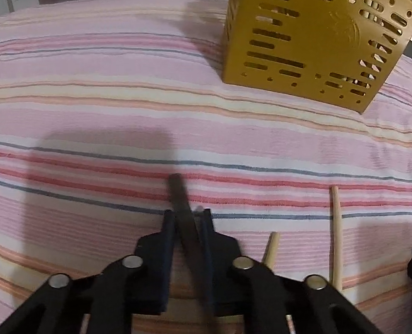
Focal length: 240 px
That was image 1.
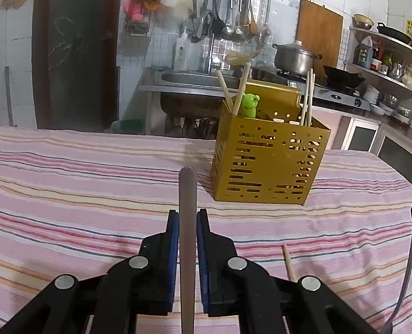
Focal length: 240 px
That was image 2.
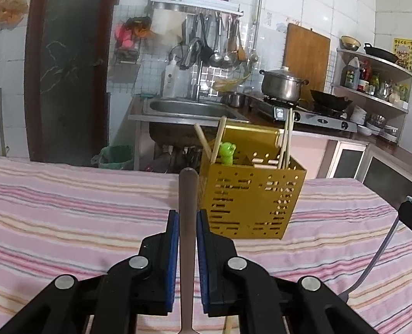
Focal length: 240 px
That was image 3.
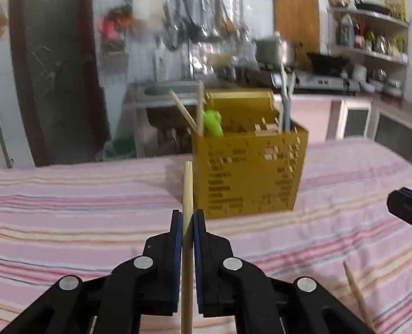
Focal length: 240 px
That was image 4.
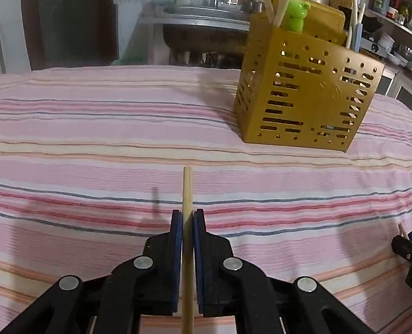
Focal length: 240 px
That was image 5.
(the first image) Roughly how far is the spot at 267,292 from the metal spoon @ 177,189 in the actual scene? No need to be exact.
3 in
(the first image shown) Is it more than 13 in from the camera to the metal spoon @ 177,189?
no
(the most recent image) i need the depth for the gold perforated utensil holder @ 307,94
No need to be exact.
9 in
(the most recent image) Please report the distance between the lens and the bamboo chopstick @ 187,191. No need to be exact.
5 in
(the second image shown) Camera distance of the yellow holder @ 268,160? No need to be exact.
13 in
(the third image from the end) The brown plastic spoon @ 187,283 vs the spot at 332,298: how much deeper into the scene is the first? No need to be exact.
2 in
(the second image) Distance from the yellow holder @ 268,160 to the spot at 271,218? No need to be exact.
3 in
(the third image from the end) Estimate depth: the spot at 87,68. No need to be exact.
52 in
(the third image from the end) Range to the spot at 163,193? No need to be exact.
18 in
